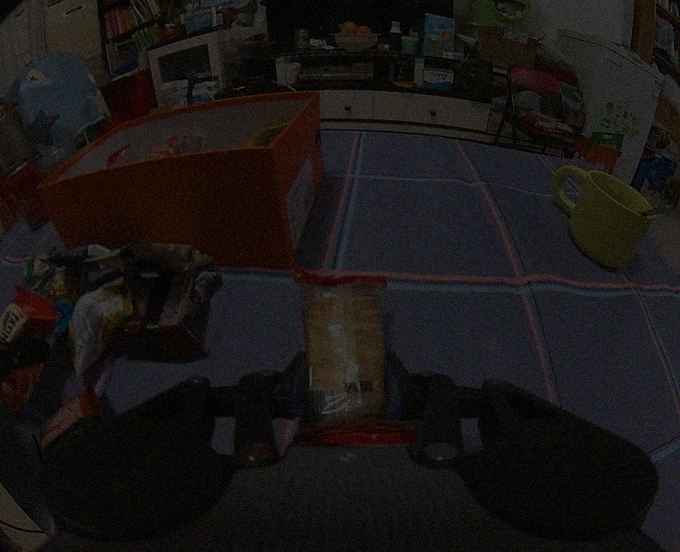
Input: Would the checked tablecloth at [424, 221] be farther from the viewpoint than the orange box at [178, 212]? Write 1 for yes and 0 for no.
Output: 1
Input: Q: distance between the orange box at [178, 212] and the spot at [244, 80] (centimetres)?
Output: 166.8 centimeters
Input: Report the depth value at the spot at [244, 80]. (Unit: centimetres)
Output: 141.6 centimeters
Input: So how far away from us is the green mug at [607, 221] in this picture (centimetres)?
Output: 22.4 centimeters
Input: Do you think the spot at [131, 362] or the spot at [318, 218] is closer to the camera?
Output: the spot at [131, 362]
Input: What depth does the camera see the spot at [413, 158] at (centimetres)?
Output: 39.3 centimeters
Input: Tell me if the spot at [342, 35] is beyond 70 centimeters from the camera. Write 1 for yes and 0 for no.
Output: 1
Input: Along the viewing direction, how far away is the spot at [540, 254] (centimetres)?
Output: 26.0 centimeters
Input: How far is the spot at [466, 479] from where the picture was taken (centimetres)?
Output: 4.8 centimeters
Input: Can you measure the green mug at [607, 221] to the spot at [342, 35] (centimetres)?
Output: 148.9 centimeters
